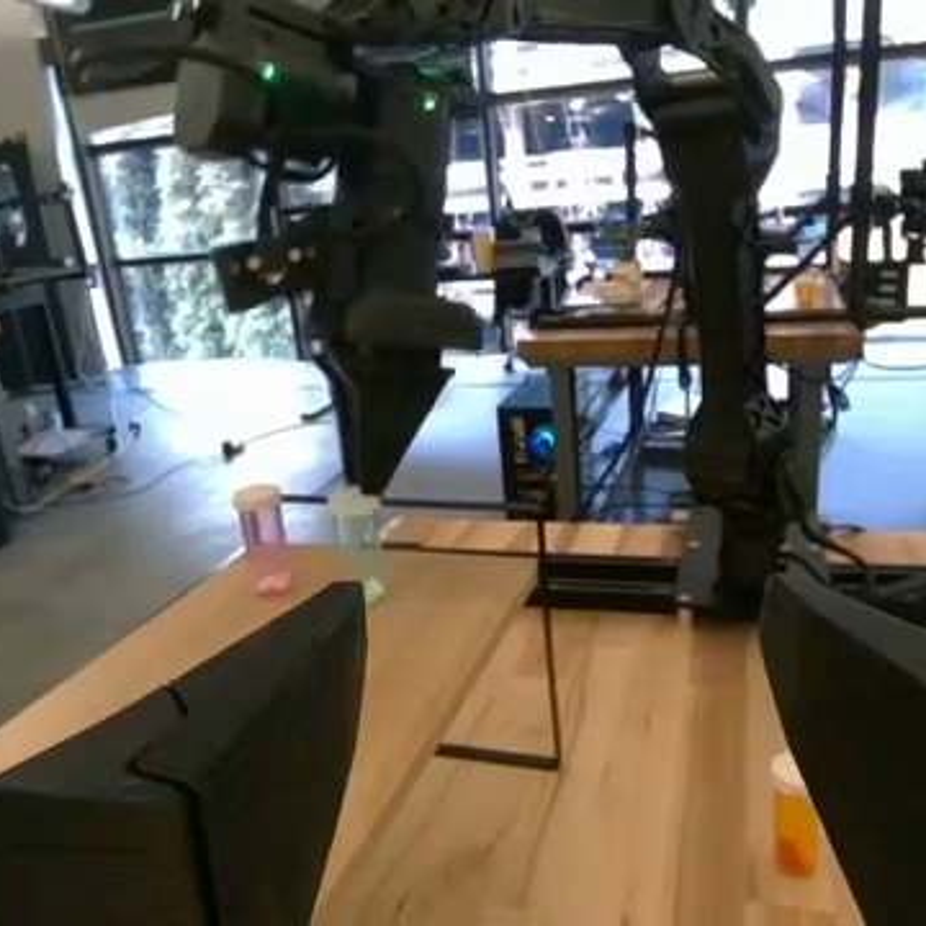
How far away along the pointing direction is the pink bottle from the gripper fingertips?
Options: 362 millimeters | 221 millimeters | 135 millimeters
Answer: 362 millimeters
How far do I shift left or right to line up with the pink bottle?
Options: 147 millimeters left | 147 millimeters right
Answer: 147 millimeters left
